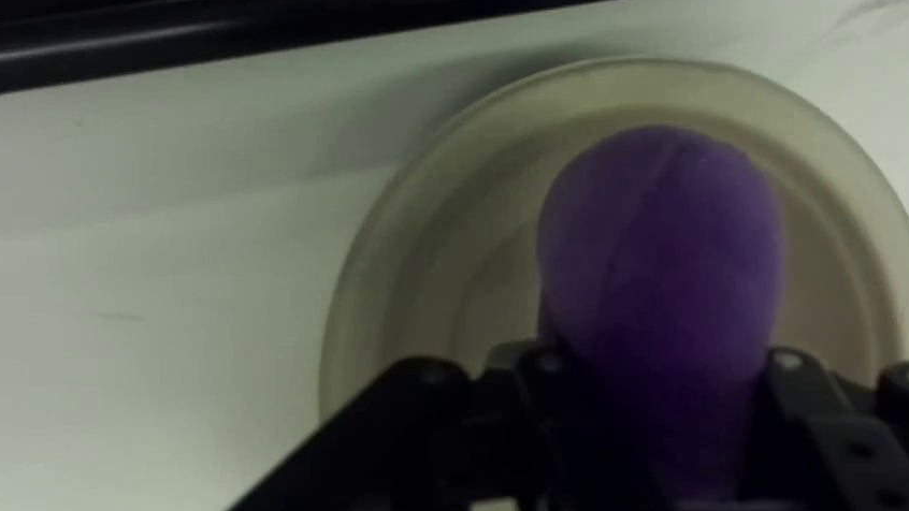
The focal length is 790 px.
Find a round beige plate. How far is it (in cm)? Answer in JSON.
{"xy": [450, 273], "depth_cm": 20.0}
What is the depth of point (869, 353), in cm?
21.0
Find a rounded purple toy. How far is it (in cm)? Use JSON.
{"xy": [661, 241], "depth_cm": 12.5}
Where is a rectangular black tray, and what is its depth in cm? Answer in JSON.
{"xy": [326, 11], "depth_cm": 18.1}
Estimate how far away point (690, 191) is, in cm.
12.9
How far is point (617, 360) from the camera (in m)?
0.13
